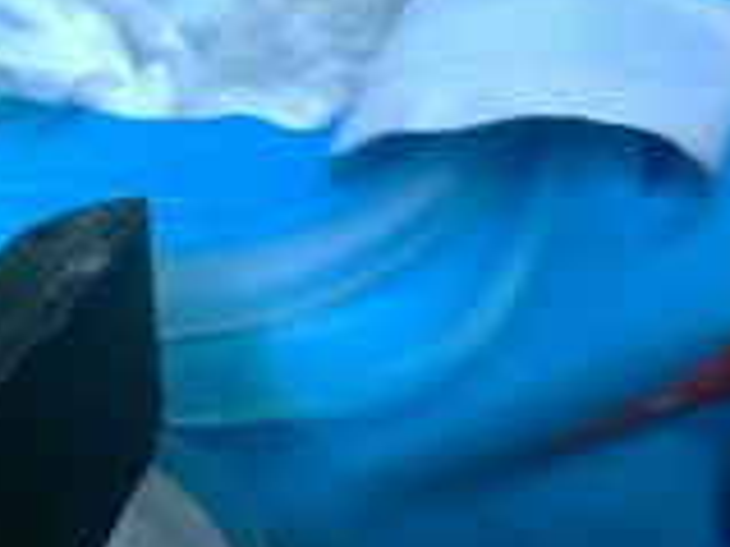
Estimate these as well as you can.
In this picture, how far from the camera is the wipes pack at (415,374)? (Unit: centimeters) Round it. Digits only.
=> 9
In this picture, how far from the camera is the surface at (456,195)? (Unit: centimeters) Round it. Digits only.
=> 10
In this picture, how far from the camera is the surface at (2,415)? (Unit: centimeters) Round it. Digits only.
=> 7
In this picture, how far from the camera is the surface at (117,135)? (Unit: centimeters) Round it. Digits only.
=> 11
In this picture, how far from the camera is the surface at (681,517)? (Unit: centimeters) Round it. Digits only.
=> 10
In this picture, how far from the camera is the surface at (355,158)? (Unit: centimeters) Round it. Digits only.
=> 9
